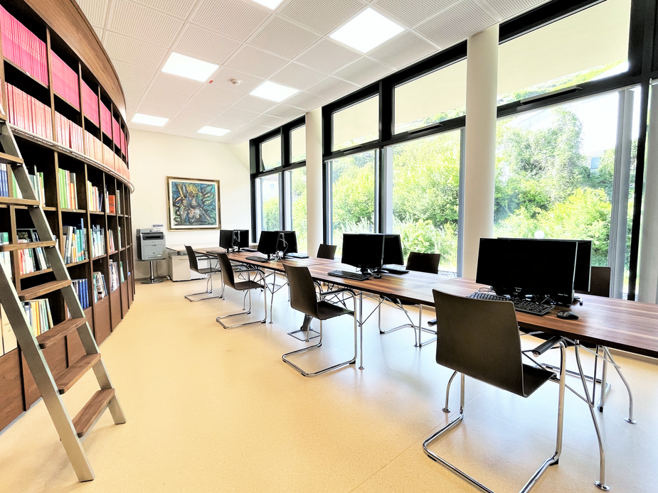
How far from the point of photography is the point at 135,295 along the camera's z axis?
5.21 meters

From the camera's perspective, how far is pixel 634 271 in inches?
119

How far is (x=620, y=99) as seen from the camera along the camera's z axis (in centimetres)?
306

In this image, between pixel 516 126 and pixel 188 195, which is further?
pixel 188 195

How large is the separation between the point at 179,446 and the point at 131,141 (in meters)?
6.76

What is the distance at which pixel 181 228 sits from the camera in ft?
23.6

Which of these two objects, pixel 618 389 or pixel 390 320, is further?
pixel 390 320

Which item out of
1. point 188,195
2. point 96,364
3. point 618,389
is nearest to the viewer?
point 96,364

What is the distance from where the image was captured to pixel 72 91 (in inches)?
103

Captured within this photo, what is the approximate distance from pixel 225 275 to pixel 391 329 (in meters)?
2.14

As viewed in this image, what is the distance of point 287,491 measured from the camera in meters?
1.43

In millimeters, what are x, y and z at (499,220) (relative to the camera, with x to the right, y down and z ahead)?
(2034, -313, 3865)

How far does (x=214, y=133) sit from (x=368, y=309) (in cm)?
537

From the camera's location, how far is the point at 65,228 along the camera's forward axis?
8.34 feet

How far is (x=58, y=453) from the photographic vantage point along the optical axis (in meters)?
1.61

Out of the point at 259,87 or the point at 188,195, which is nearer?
the point at 259,87

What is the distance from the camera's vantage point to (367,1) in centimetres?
295

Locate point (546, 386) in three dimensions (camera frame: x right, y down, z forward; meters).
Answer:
(1.66, 1.08, 2.49)

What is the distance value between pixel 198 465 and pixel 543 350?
5.80 feet

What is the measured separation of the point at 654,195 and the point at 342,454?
3402 millimetres

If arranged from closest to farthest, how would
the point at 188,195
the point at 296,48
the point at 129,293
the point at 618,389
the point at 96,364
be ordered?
the point at 96,364, the point at 618,389, the point at 296,48, the point at 129,293, the point at 188,195

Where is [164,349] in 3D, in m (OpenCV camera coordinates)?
(-1.65, 1.03, 2.99)

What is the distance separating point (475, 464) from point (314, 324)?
8.22 feet
